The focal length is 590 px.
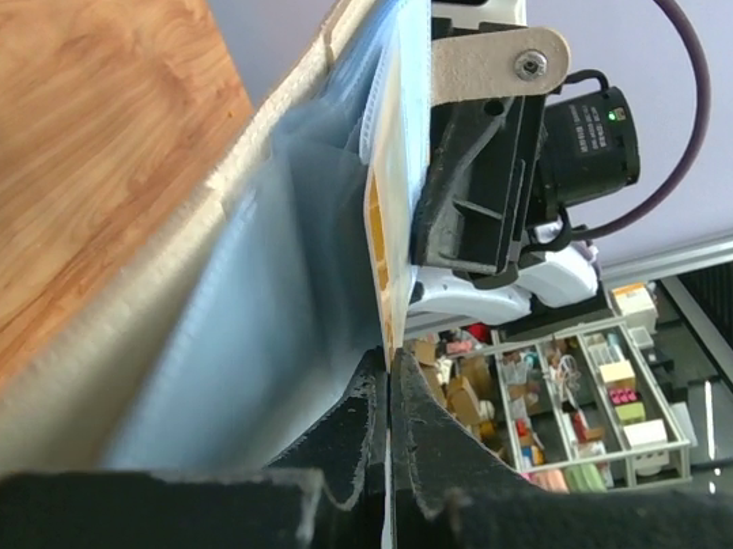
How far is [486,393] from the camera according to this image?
500.2 cm

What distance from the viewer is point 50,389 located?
70 millimetres

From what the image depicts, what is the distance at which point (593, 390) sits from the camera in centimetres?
471.6

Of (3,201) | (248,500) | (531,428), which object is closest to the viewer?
(248,500)

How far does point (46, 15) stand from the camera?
1.184 ft

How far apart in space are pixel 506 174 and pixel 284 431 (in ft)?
0.519

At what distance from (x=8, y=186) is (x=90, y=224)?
0.184ft

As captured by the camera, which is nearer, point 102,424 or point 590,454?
point 102,424

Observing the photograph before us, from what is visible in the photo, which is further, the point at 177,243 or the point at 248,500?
the point at 177,243

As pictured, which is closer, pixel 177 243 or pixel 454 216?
pixel 177 243

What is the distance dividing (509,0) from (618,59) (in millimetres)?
477

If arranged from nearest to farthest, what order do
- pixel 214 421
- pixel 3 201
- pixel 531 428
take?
pixel 214 421 → pixel 3 201 → pixel 531 428

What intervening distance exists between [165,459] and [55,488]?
0.054 m

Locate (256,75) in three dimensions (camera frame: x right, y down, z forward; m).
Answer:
(-0.127, -0.230, 0.693)

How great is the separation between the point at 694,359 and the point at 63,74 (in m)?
5.143

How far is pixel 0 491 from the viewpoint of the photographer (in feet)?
0.114

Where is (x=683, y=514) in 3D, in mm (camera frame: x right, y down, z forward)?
(18, 14, 32)

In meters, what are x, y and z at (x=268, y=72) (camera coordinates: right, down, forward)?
(-0.112, -0.233, 0.691)

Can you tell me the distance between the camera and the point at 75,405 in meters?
0.072

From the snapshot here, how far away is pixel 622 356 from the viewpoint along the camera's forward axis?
4766mm

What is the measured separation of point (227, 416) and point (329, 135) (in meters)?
0.053

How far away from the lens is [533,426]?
4.694 meters

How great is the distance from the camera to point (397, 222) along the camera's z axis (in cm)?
14.7
